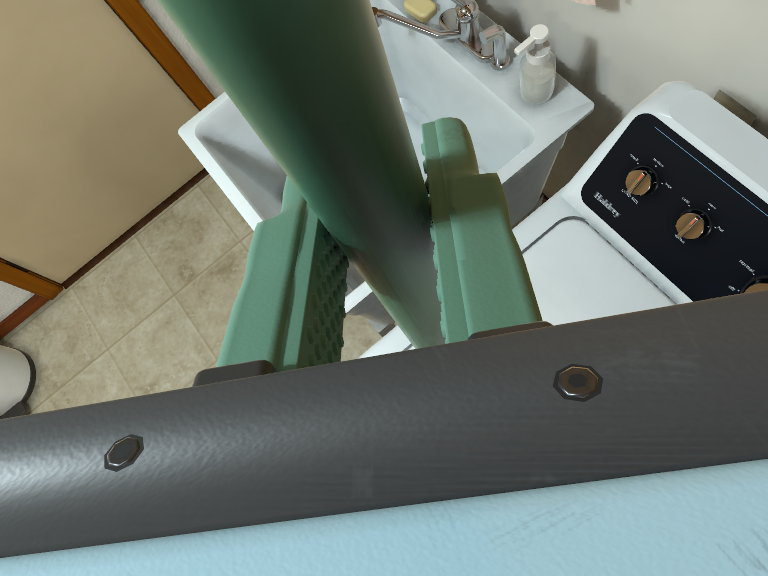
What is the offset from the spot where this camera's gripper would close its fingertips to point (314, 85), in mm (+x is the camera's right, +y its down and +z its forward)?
(-8, 6, -80)

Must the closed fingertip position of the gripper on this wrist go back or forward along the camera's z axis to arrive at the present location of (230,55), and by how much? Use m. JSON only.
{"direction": "back", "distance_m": 0.085}

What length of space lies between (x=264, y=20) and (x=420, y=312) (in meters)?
0.109

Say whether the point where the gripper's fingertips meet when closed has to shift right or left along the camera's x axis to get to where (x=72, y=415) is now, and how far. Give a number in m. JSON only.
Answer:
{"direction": "left", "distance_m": 0.039}

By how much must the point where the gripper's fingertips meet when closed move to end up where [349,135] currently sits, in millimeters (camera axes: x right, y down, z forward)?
(-5, 9, -69)

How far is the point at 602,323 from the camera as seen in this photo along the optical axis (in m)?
0.064

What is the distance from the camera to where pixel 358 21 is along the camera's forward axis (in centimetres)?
6.8

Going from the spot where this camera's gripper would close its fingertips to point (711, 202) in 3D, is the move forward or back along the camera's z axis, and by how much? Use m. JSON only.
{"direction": "forward", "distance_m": 0.621}

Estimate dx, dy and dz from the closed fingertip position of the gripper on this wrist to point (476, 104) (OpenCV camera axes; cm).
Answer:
(19.2, -35.1, 107.6)

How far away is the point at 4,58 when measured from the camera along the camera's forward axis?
4.903 ft

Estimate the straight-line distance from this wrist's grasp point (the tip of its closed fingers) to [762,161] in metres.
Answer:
0.761

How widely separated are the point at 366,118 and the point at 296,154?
0.037 ft

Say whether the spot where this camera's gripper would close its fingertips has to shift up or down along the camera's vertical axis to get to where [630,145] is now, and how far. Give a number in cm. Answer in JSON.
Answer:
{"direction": "up", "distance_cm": 16.9}

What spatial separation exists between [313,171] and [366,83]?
0.055 ft

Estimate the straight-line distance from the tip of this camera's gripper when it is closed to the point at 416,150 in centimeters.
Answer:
142.4

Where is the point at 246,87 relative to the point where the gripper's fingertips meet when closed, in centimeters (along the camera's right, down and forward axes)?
(-1.6, 0.7, -8.0)

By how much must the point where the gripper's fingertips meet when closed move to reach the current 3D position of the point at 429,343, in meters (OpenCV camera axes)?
(0.015, 0.048, 0.044)

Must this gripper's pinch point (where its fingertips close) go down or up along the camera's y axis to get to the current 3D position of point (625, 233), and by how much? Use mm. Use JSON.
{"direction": "up", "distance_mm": 50}

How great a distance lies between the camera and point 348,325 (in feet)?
6.297

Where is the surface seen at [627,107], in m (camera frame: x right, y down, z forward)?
(0.481, -0.357, 1.167)
